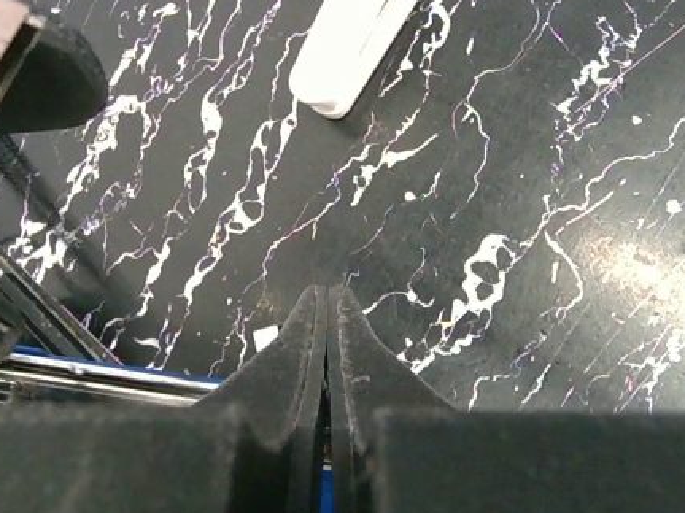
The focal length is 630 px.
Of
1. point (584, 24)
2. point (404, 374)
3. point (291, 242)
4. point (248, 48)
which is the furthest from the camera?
point (248, 48)

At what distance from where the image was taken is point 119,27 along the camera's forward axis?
0.477m

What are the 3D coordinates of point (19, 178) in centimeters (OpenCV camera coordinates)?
(-26.1, -6.3, 49.5)

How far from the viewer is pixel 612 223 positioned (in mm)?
318

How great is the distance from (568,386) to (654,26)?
0.194 m

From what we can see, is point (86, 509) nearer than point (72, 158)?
Yes

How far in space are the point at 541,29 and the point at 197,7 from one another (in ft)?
0.815

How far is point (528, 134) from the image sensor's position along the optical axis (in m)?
0.341

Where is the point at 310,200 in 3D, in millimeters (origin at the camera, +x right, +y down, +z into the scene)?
(-20, -35, 387)

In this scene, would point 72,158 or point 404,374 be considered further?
point 72,158

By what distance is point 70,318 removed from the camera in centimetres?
45.0

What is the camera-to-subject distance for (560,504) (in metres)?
0.031

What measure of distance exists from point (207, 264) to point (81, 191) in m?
0.132

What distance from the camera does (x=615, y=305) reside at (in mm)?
312

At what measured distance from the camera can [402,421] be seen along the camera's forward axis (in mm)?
34

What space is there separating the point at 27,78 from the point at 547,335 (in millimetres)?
293

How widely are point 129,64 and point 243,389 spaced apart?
44.0cm

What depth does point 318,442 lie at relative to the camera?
73 mm

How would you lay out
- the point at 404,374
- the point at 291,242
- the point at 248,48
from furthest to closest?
1. the point at 248,48
2. the point at 291,242
3. the point at 404,374

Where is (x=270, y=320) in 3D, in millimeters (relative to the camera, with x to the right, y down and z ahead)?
(-44, 39, 386)

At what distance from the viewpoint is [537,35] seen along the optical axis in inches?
13.64

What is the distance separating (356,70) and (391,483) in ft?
1.178

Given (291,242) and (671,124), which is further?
(291,242)
